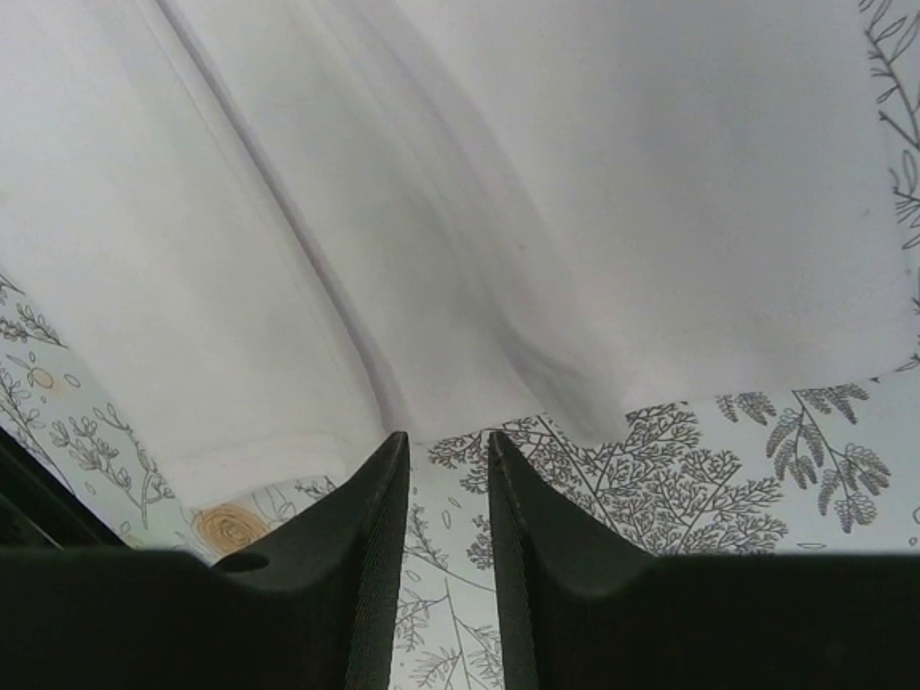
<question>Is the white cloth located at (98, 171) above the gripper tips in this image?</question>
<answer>Yes</answer>
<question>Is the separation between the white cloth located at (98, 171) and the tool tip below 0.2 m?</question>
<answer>Yes</answer>
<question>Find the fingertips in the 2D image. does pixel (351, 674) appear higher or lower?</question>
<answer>Lower</answer>
